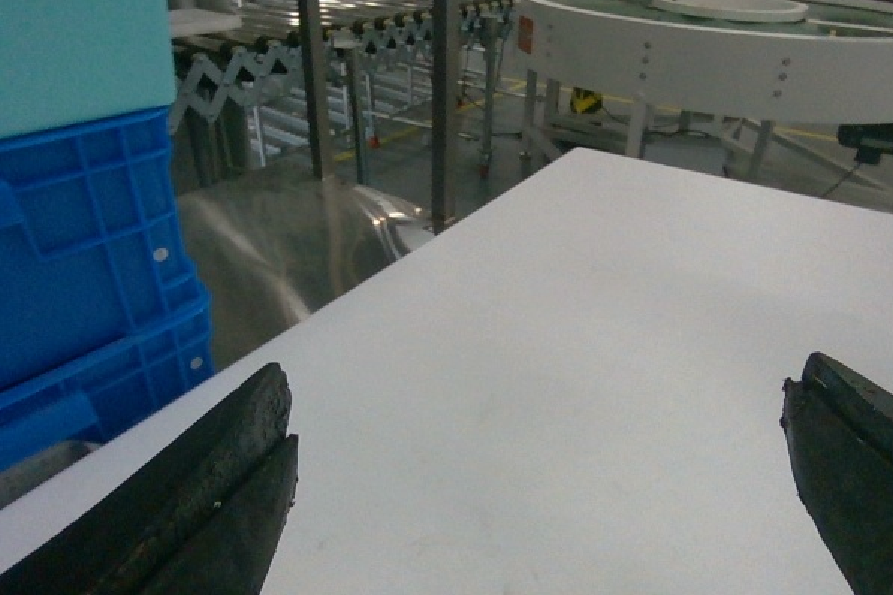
jaw alignment to the teal box (metres; positive means right and down): [-0.254, -0.004]
depth reading for the teal box (metres): 0.357
